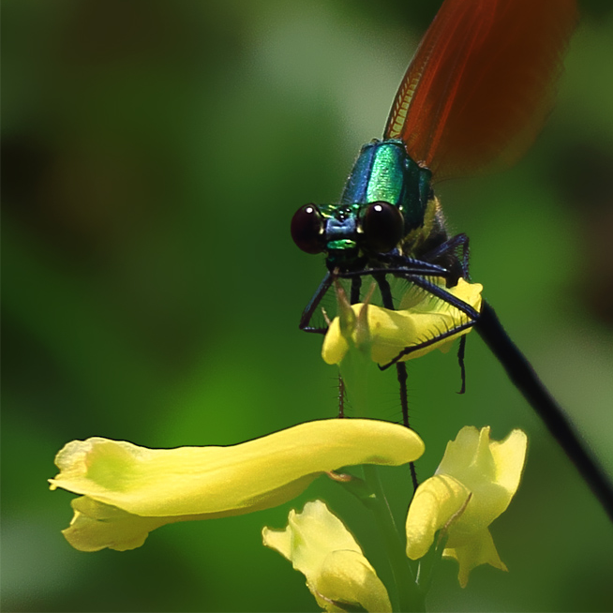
**Question:** Guess the length of the yellow flower at (210, 475). Measure in meters. Roughly is fine.
**Answer:** 0.02 metres

